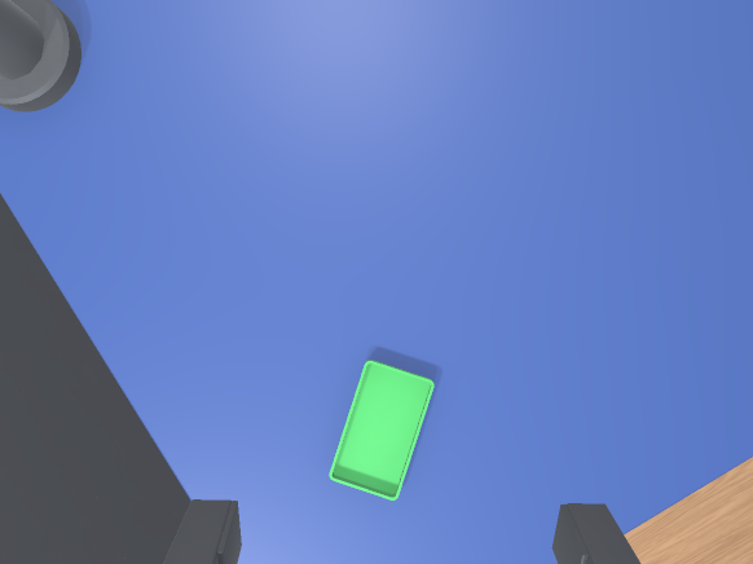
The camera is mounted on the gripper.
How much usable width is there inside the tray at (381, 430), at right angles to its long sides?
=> 50 mm
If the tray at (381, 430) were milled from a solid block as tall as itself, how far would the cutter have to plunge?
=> 8 mm
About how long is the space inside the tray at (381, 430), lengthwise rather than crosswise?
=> 90 mm
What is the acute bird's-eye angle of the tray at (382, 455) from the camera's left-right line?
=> 72°
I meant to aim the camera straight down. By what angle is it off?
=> 3°
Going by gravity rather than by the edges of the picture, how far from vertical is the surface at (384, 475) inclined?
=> 90°
